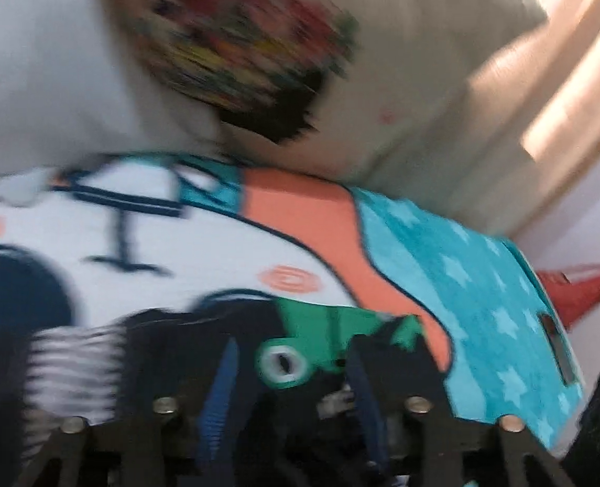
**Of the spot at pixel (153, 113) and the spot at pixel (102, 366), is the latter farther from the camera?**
no

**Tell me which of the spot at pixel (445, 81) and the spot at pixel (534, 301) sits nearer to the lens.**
spot at pixel (445, 81)

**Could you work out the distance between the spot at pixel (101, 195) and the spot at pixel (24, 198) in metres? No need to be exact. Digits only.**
0.06

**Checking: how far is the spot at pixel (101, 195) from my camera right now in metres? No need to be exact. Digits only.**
0.21

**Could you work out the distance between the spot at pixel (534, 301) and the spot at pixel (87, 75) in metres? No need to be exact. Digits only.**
0.75

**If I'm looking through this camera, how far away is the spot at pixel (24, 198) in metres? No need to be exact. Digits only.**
0.17

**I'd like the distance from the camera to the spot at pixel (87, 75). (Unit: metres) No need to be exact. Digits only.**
0.16

